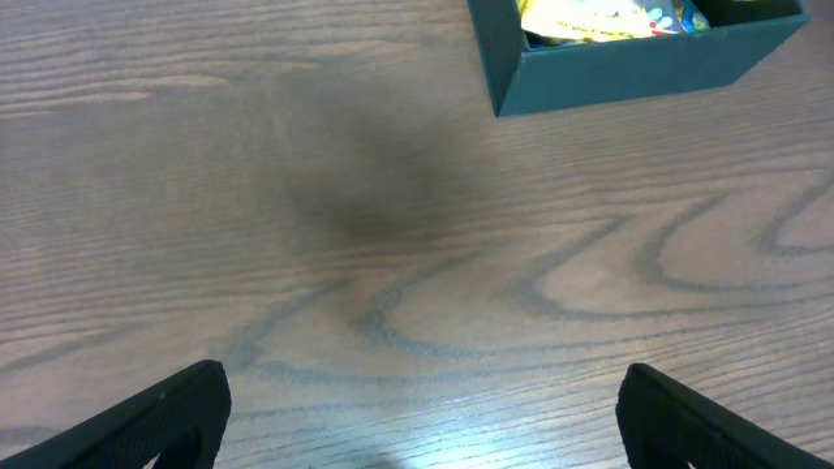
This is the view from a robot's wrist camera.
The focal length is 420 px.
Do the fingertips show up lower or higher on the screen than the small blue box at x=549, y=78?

lower

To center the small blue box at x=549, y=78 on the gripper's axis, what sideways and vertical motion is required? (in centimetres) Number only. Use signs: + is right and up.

[8.9, 4.1]

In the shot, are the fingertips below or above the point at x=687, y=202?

below

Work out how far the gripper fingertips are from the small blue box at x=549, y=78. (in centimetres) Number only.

25.8

